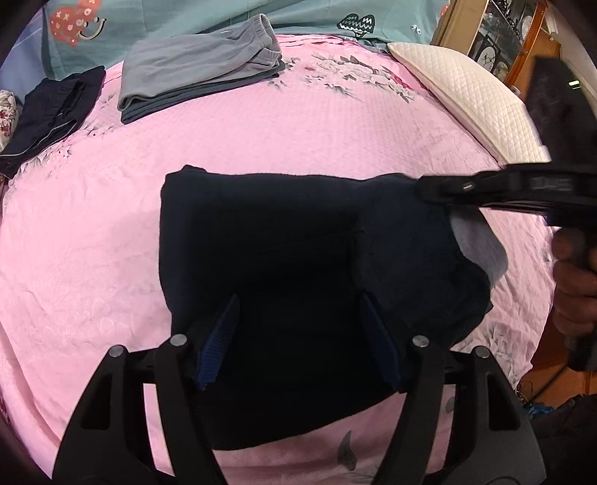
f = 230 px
Input: Pick the farther one: the dark navy pants near 299,261 or the folded grey trousers near 198,71.
Output: the folded grey trousers
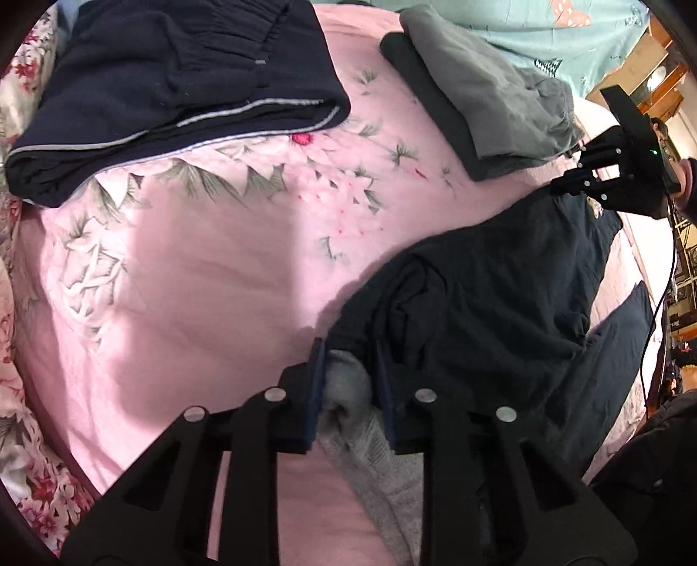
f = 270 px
Input: Pick the farther one: the pink bedspread near 209,270 or pixel 400,197.
Output: pixel 400,197
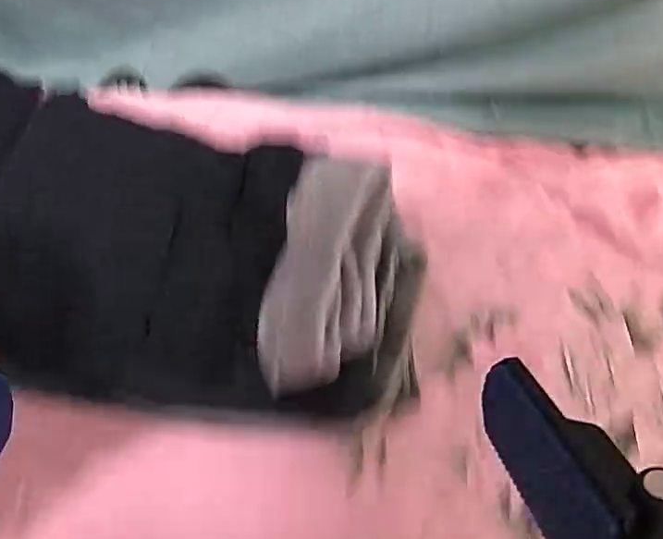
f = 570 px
Input: Pick the farther one: pixel 65,261 or pixel 420,22.
Output: pixel 420,22
